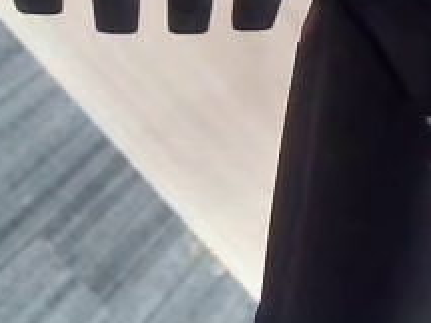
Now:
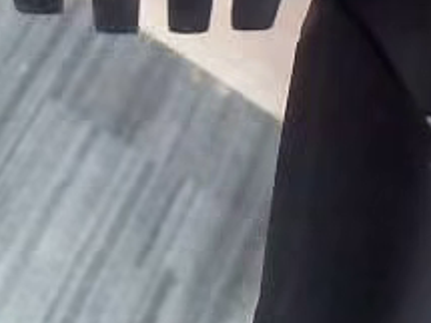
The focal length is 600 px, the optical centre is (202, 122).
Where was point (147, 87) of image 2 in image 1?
[142, 247]
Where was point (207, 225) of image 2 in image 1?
out of view
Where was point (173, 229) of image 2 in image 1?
out of view
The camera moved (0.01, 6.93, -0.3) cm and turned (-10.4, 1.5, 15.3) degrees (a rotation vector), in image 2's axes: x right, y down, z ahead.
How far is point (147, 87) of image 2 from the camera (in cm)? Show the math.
In image 1: (142, 247)
Lens distortion: small
Without the rotation = (142, 247) rotated by (10.4, -1.5, -15.3) degrees = (148, 151)
Shift in y = 151 - 87 = 64 px
Pixels from centre = 151 - 122 = 29 px
Depth = (focal length * move down - pixels from centre * move ahead) / shift = (600 * 6.93 - 29 * (-0.3)) / 64 = (4158 - (-8.7)) / 64 = 4166.7 / 64 = 65.1 cm
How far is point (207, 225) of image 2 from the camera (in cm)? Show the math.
In image 1: out of view, so can't triangulate
Estimated depth ≈ 63.6 cm
